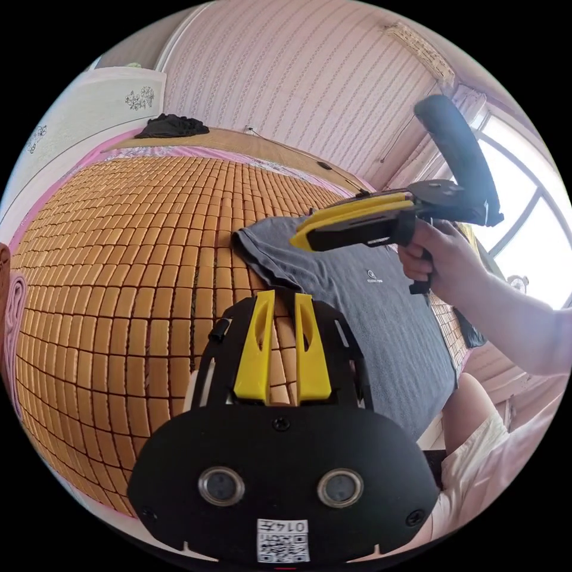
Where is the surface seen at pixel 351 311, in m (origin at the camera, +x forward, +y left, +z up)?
(0.247, -0.099, -0.031)

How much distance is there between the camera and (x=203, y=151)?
1.471ft

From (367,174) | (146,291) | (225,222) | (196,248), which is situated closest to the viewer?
(146,291)

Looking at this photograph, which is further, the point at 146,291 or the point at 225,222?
the point at 225,222

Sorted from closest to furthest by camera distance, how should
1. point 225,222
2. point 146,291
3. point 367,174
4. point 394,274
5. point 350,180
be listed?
1. point 146,291
2. point 225,222
3. point 394,274
4. point 350,180
5. point 367,174

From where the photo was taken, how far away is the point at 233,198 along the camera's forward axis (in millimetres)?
306

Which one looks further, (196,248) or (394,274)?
(394,274)

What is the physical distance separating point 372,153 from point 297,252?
1.911 meters

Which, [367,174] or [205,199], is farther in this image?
[367,174]

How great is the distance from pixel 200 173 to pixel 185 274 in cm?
34.1

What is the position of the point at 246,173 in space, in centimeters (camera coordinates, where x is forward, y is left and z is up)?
(42.3, 12.2, 35.8)

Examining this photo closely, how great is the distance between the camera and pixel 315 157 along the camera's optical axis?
1.166m

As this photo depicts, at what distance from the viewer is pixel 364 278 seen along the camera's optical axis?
0.326m

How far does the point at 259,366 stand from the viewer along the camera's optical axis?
0.228ft

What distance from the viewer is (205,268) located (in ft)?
0.633

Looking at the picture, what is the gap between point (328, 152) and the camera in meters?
1.253

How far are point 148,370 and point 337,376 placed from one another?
15.7cm

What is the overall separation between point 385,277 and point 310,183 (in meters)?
0.473

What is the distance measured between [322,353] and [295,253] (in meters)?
0.218

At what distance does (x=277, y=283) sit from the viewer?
0.218 m

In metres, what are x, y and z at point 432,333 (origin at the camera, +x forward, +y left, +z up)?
(0.326, -0.374, -0.106)

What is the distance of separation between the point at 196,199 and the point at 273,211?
16.1 centimetres

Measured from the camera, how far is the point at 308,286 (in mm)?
241
